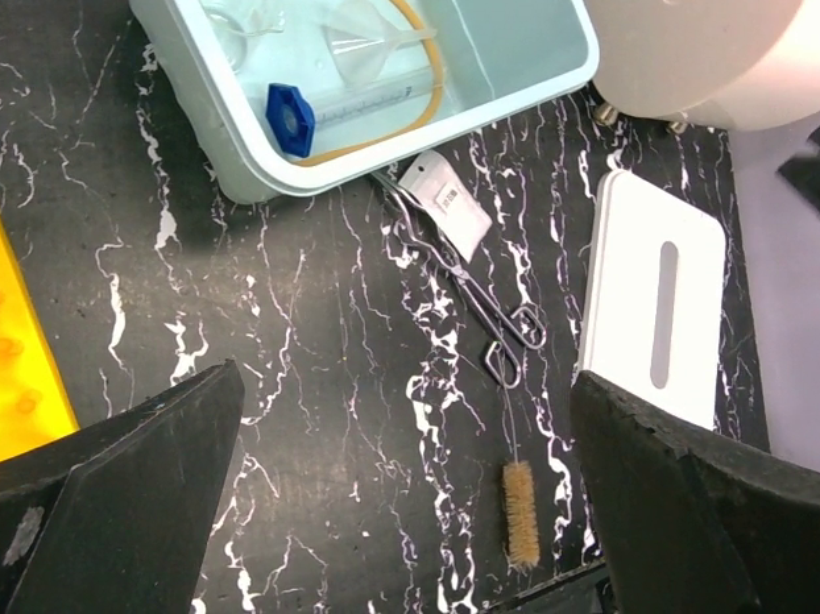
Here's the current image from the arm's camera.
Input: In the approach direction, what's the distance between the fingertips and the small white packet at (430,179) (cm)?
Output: 32.2 cm
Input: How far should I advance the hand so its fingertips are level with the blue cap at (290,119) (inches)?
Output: 11.5 in
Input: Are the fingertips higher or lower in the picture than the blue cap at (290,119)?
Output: lower
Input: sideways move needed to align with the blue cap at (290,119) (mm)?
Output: left by 86 mm
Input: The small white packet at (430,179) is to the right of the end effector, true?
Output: yes
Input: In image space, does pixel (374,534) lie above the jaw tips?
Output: no
